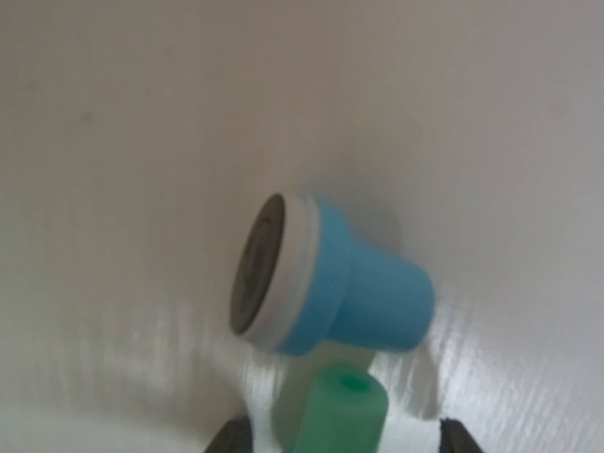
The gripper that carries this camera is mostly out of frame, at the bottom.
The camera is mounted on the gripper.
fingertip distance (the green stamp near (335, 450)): 1.8 cm
